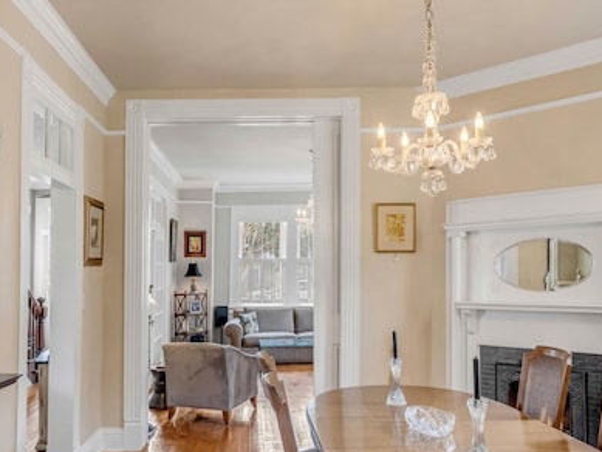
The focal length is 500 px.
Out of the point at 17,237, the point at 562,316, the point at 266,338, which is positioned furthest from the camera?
the point at 266,338

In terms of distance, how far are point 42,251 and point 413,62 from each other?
17.3 feet

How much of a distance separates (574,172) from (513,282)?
32.9 inches

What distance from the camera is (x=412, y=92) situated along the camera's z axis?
13.6 ft

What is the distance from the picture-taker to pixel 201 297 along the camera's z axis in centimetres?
795

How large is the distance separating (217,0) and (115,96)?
1627mm

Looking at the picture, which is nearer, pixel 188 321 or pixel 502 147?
pixel 502 147

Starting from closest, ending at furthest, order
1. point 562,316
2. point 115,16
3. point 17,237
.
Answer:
point 17,237, point 115,16, point 562,316

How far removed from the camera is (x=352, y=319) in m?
3.93

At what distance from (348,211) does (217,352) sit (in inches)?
66.4

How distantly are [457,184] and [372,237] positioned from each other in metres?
0.76

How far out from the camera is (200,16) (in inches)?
115

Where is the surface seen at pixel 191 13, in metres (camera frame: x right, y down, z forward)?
(-0.63, -1.20, 2.89)

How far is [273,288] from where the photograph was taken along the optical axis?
334 inches

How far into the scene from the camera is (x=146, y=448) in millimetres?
3785

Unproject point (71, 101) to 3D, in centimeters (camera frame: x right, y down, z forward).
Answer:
(-150, -81, 323)

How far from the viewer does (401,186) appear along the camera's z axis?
409 cm

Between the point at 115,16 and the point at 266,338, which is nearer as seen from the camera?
the point at 115,16

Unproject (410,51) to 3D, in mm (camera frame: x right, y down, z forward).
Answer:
(715, -1146, 3499)

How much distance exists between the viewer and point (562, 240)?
3550 millimetres

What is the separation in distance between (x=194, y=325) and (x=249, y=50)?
213 inches

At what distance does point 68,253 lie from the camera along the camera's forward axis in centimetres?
323

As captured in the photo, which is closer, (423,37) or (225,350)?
(423,37)
